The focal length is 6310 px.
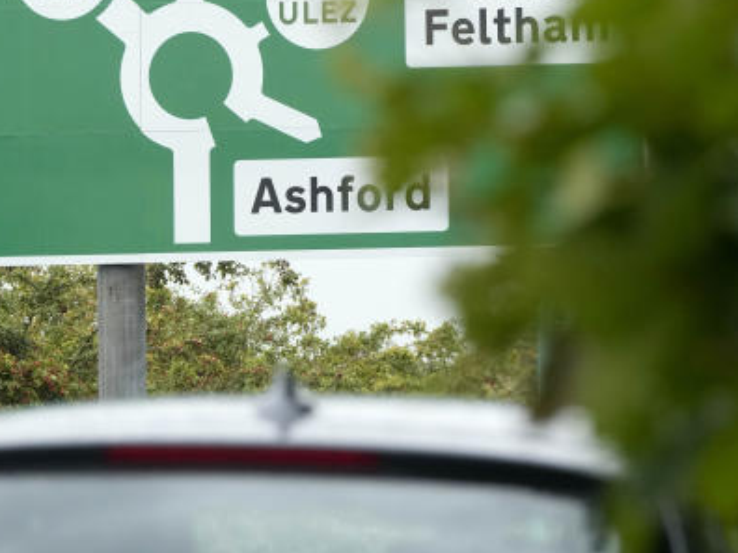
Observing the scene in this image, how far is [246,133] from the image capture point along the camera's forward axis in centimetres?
4408

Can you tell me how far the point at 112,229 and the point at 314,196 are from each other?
4.94 feet

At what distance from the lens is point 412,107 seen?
394 cm

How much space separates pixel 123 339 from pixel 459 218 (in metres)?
42.8

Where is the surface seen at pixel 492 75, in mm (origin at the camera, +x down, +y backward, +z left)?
(-125, -3923, -77)

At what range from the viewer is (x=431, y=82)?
13.1ft

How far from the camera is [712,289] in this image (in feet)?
12.4

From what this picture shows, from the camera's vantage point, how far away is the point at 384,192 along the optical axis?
4084 mm

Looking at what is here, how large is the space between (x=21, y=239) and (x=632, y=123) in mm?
40531

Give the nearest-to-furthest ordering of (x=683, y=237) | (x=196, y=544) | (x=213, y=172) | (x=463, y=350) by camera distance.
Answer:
(x=683, y=237) → (x=463, y=350) → (x=196, y=544) → (x=213, y=172)

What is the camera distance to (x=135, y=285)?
46102mm

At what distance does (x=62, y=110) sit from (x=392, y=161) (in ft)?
133

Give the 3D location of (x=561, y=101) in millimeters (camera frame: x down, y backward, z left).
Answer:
(-106, -3813, -117)

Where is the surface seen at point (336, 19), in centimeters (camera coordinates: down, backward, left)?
(-19, -473, 2)

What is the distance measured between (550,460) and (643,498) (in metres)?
4.14

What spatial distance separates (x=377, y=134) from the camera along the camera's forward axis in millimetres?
3970

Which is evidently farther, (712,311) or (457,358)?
(457,358)

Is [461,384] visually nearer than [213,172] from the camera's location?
Yes

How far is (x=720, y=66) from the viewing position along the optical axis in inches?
143

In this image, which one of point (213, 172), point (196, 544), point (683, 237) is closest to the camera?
point (683, 237)

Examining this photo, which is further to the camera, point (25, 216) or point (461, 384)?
point (25, 216)

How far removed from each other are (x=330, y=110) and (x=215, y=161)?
89cm

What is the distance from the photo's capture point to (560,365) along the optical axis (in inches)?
159
